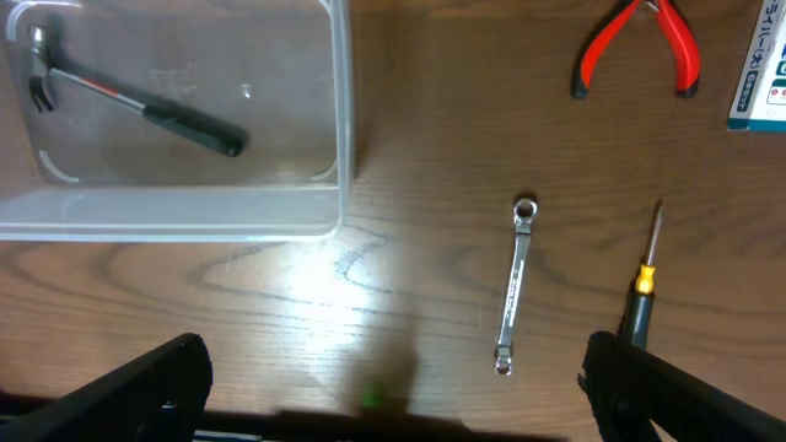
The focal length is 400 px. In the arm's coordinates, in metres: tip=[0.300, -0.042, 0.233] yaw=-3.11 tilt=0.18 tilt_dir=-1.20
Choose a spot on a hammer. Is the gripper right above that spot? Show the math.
Hammer: at (192, 127)
Where the gripper would land: (409, 186)
Offset right in the picture ~ -0.181 m
Offset up in the picture ~ 0.047 m
Picture right, in the arm's axes = (cos(yaw), sin(yaw)) = (cos(-3.11), sin(-3.11)) = (-1.000, -0.032)
Picture up, in the arm's axes = (-sin(yaw), cos(yaw)) = (0.032, -1.000)
Move = offset right * picture right + offset up * picture up = -0.181 * (-1.000, -0.032) + 0.047 * (0.032, -1.000) = (0.183, -0.041) m
New position = tip + move = (0.300, -0.042) + (0.183, -0.041) = (0.483, -0.083) m
Distance to move = sqrt(0.183**2 + (-0.041)**2) = 0.188 m
Lined up (within 0.02 m)? 0.188 >= 0.02, so no
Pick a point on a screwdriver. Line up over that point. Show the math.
Screwdriver: at (634, 327)
Where the gripper would land: (409, 186)
Offset right in the picture ~ 0.194 m
Offset up in the picture ~ -0.113 m
Picture right, in the arm's axes = (cos(yaw), sin(yaw)) = (cos(-3.11), sin(-3.11)) = (-1.000, -0.032)
Picture up, in the arm's axes = (-sin(yaw), cos(yaw)) = (0.032, -1.000)
Move = offset right * picture right + offset up * picture up = 0.194 * (-1.000, -0.032) + (-0.113) * (0.032, -1.000) = (-0.198, 0.107) m
New position = tip + move = (0.300, -0.042) + (-0.198, 0.107) = (0.102, 0.065) m
Distance to move = sqrt((-0.198)**2 + 0.107**2) = 0.225 m
Lined up to begin with (within 0.02 m)? 0.225 >= 0.02, so no
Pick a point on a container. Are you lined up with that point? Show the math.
Container: at (107, 179)
Where the gripper would land: (409, 186)
Offset right in the picture ~ -0.270 m
Offset up in the picture ~ 0.000 m
Picture right, in the arm's axes = (cos(yaw), sin(yaw)) = (cos(-3.11), sin(-3.11)) = (-1.000, -0.032)
Picture up, in the arm's axes = (-sin(yaw), cos(yaw)) = (0.032, -1.000)
Move = offset right * picture right + offset up * picture up = -0.270 * (-1.000, -0.032) + 0.000 * (0.032, -1.000) = (0.270, 0.009) m
New position = tip + move = (0.300, -0.042) + (0.270, 0.009) = (0.570, -0.033) m
Distance to move = sqrt(0.270**2 + 0.009**2) = 0.270 m
Lined up (within 0.02 m)? 0.270 >= 0.02, so no
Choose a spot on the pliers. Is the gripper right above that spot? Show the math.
Pliers: at (672, 23)
Where the gripper would land: (409, 186)
Offset right in the picture ~ 0.180 m
Offset up in the picture ~ 0.120 m
Picture right, in the arm's axes = (cos(yaw), sin(yaw)) = (cos(-3.11), sin(-3.11)) = (-1.000, -0.032)
Picture up, in the arm's axes = (-sin(yaw), cos(yaw)) = (0.032, -1.000)
Move = offset right * picture right + offset up * picture up = 0.180 * (-1.000, -0.032) + 0.120 * (0.032, -1.000) = (-0.176, -0.126) m
New position = tip + move = (0.300, -0.042) + (-0.176, -0.126) = (0.124, -0.168) m
Distance to move = sqrt((-0.176)**2 + (-0.126)**2) = 0.216 m
Lined up (within 0.02 m)? 0.216 >= 0.02, so no
